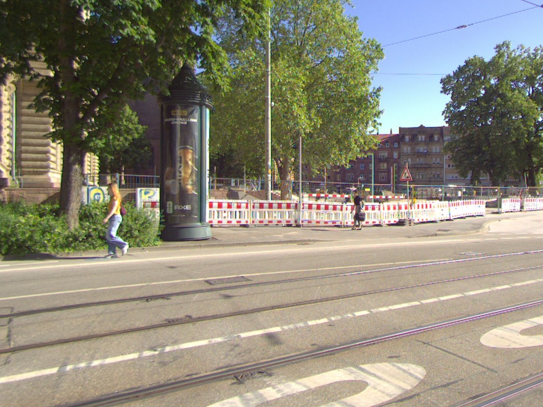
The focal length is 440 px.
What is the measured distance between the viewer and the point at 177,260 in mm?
9627

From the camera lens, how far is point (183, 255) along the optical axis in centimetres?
1041

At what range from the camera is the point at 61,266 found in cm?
911

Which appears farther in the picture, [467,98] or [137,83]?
[467,98]

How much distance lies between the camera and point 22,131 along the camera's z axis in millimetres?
24505

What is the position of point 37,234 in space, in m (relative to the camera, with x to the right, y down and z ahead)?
(-5.53, 0.71, 11.15)

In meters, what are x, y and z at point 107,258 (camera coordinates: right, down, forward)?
(-3.53, 1.15, 10.06)

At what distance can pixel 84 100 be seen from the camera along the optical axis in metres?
13.4

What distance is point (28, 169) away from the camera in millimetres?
24753

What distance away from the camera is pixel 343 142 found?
121ft

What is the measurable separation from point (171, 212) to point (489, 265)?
29.4 ft

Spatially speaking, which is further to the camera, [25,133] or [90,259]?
[25,133]

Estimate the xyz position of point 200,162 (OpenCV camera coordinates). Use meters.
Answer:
(-2.14, -1.20, 13.72)

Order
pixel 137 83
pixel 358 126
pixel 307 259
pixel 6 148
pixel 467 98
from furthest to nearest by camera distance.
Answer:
pixel 467 98 > pixel 358 126 > pixel 6 148 > pixel 137 83 > pixel 307 259

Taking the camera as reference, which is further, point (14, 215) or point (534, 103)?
point (534, 103)

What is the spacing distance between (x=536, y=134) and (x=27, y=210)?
57.4 metres

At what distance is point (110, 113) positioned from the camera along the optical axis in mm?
12285

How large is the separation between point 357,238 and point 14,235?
9227mm

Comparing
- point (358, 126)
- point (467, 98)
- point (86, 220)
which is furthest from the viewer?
point (467, 98)

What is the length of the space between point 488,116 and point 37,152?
1898 inches

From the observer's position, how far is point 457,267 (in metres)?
8.07

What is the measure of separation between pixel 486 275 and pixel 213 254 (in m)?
5.88

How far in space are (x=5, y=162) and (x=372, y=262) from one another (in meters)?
21.8
